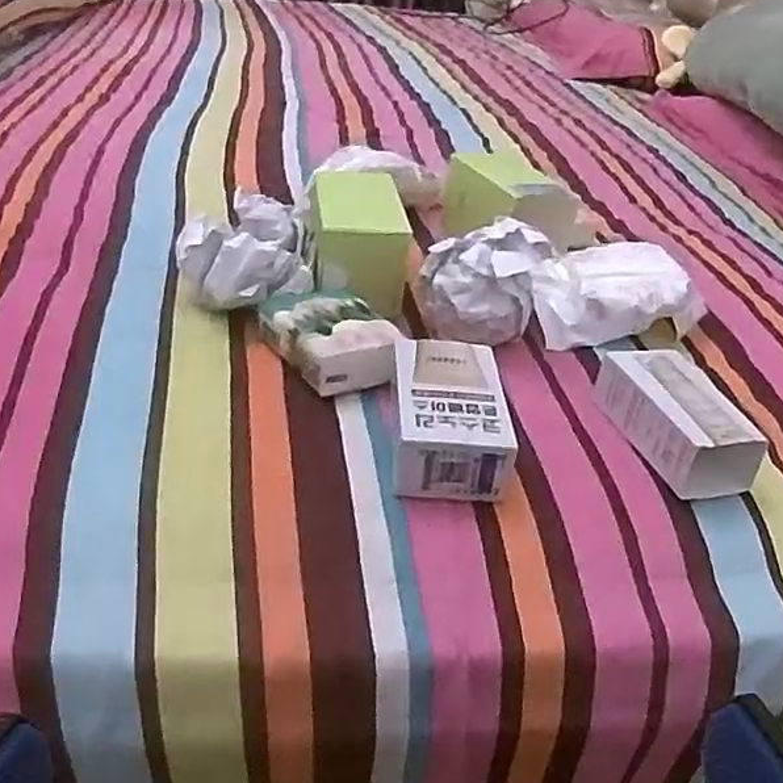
Question: Looking at this image, is the white printed box near (451, 419) too wide for a gripper whose fingers open to 0.08 m? True or false?
Answer: False

Question: Looking from the wrinkled white bag near (608, 289) in the image, is the white printed box near (451, 419) up or down?
Answer: Down

Question: Someone wants to drag the white printed box near (451, 419) to the open white carton near (683, 427). Do they drag it right or left in the picture?
Answer: Right

Question: Where the wrinkled white bag near (608, 289) is the reference, is the white printed box near (451, 419) right or left of it in the photo?
Answer: Left

Question: Say whether the open white carton near (683, 427) appears up or down from the wrinkled white bag near (608, 289) in the image.
Answer: Down

